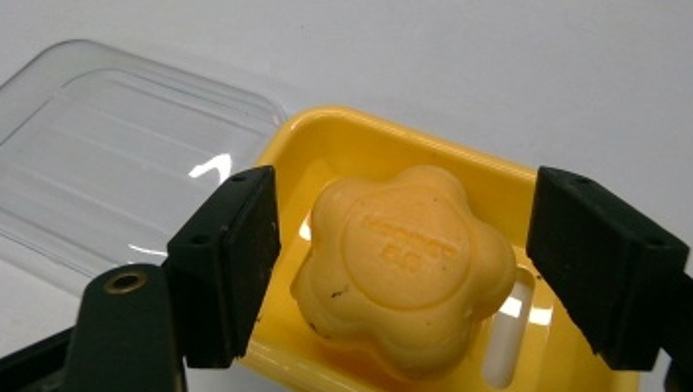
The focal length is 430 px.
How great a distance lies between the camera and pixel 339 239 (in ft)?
0.40

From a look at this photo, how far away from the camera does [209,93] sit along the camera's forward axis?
21.4 centimetres

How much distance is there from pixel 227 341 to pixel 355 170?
0.11 m

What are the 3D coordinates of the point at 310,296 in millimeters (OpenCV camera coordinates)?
(-10, 27, 117)

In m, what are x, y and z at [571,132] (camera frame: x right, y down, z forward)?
(0.105, -0.029, 0.192)

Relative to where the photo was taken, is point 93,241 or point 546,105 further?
point 546,105

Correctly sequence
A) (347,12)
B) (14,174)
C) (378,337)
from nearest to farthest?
(378,337)
(14,174)
(347,12)

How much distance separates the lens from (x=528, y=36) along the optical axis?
0.736 feet

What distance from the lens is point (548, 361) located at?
0.449 ft

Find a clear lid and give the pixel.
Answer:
[107, 156]

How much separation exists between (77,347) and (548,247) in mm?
86

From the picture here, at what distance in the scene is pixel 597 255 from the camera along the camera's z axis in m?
0.07

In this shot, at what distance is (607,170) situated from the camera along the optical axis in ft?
0.59

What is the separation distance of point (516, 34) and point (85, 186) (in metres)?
0.23

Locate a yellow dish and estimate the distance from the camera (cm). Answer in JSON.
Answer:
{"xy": [365, 142], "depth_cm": 15.9}

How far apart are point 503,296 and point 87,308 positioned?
0.327ft

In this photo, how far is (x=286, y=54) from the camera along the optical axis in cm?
22.5

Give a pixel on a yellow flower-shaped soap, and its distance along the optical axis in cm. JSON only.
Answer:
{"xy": [404, 268], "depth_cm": 11.6}

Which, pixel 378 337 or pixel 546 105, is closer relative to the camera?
pixel 378 337

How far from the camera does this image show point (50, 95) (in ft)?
0.72
